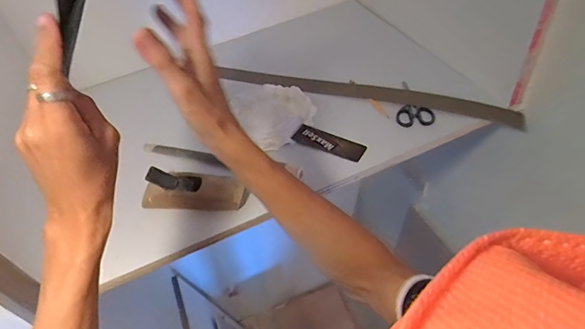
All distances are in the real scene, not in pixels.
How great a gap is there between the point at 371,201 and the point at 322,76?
527mm

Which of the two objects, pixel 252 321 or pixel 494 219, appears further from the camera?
pixel 252 321

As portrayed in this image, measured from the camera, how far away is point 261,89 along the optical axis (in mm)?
829

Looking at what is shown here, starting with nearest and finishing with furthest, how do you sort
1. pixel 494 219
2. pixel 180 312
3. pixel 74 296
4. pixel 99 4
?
pixel 74 296, pixel 99 4, pixel 494 219, pixel 180 312

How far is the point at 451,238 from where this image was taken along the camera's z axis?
137.3 centimetres

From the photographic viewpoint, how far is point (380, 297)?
45.3 centimetres

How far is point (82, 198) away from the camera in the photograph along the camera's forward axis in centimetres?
32.6

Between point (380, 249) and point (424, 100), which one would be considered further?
point (424, 100)

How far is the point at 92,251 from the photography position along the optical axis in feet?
1.098

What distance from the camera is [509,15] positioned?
0.589m

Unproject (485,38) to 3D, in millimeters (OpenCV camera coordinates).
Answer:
(328, -215, 672)

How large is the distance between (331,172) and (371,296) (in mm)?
270

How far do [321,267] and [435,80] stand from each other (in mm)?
595

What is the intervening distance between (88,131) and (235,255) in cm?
147.5

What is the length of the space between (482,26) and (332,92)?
0.289 m

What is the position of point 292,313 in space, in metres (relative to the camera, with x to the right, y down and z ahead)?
(-0.002, 0.817, 2.165)

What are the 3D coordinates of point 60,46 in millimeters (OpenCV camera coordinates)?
(-173, -88, 294)

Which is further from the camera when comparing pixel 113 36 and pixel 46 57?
pixel 113 36

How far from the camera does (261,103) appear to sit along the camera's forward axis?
782 millimetres

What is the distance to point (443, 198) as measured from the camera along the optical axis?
4.134 ft

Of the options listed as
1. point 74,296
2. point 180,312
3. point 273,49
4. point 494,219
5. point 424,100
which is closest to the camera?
point 74,296

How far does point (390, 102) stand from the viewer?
767mm

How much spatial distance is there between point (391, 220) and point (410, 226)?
69 mm
